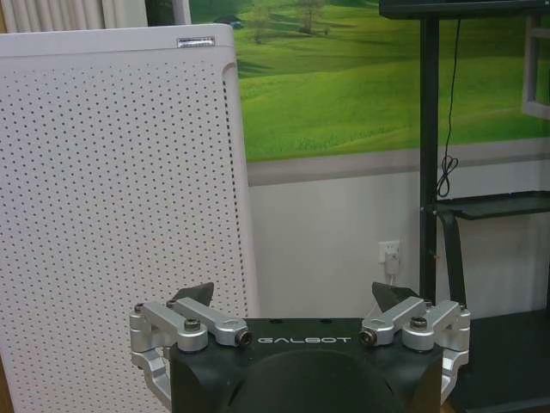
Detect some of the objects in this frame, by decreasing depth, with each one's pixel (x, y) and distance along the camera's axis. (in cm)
- white wall socket: [386, 247]; 129.8 cm
- white power plug: [392, 263]; 127.8 cm
- green landscape mural: [318, 77]; 117.0 cm
- black metal shelf rack: [510, 354]; 112.7 cm
- white perforated panel: [123, 185]; 66.9 cm

